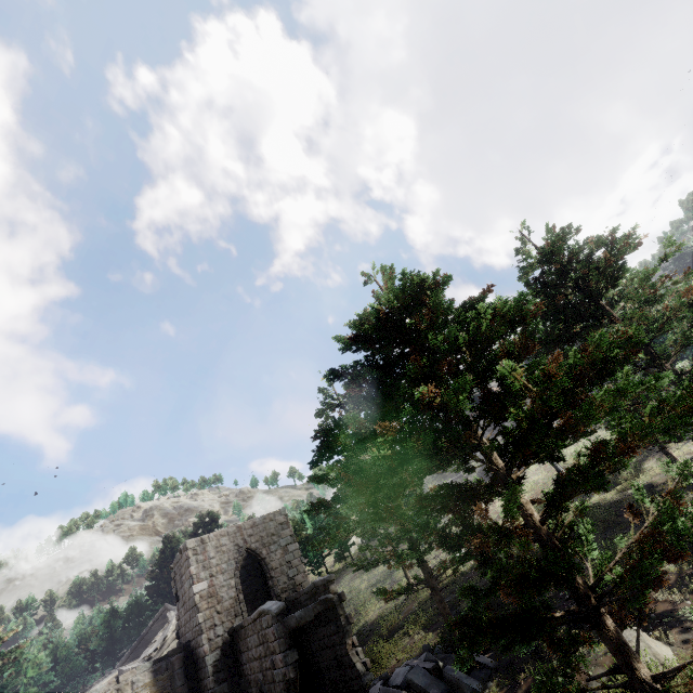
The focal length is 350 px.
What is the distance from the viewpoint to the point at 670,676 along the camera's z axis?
14.4 feet

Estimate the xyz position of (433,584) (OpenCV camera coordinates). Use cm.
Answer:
(314, 856, 1248)

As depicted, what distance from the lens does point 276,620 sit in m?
13.2

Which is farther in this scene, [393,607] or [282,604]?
[393,607]

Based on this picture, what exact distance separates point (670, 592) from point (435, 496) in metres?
7.57

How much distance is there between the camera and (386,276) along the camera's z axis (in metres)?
8.15

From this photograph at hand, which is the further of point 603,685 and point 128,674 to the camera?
point 128,674

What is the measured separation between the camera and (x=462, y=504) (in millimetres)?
6488

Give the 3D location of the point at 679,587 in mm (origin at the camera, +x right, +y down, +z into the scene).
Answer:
(8806, 6372, 9164)

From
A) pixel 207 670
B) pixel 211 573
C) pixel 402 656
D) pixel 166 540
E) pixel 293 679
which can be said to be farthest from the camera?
pixel 166 540

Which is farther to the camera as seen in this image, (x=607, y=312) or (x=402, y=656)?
(x=402, y=656)

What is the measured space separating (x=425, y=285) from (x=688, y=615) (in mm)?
9552

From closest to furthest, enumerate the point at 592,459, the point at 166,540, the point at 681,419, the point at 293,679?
the point at 681,419 → the point at 592,459 → the point at 293,679 → the point at 166,540

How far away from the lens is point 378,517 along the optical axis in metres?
5.98

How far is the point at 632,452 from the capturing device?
173 inches

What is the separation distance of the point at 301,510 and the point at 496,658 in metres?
60.6

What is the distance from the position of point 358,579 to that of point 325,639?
24.4 metres

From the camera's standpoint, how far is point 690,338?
11.9 meters

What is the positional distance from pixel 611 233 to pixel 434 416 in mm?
12054

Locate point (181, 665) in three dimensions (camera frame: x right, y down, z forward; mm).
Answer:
(-8079, 15602, 16953)

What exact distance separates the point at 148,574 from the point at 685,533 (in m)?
57.0

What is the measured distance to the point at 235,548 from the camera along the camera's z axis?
1928 cm

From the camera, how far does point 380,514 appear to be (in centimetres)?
597
